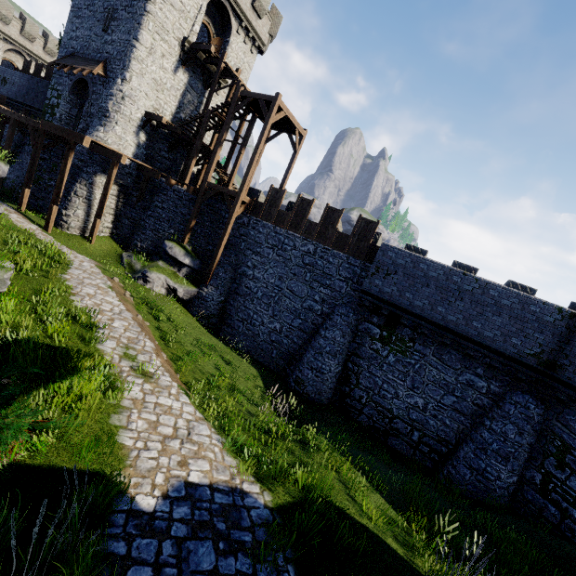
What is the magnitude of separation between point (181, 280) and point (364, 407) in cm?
1306

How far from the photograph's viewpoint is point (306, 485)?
6.64 meters

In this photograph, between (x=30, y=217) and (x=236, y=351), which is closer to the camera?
(x=236, y=351)

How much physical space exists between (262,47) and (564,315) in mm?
30072

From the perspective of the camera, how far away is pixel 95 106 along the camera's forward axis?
20.9 metres

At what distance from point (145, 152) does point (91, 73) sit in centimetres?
628

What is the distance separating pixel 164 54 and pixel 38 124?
9460 millimetres

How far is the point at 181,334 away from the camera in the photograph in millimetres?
13563

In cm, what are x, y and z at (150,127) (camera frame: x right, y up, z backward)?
(-1002, 1170, -2191)

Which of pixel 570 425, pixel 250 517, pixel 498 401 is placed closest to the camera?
pixel 250 517

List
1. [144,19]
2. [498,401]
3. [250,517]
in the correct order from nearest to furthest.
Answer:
[250,517] → [498,401] → [144,19]

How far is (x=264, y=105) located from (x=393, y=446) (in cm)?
1990

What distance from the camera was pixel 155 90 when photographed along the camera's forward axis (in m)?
21.1

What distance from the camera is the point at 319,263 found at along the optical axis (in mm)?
16770

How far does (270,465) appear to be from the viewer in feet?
22.2

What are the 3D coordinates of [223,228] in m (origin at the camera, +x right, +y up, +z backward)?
(-4.32, 3.99, -19.91)

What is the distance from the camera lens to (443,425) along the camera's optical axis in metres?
13.6

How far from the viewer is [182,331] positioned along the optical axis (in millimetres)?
14722

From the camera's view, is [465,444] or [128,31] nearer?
[465,444]

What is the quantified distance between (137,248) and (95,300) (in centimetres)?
1073

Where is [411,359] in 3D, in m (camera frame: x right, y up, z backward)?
(5.98, -3.46, -14.38)

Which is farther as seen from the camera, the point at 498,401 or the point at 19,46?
the point at 19,46

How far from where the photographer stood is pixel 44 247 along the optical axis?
13.9 metres
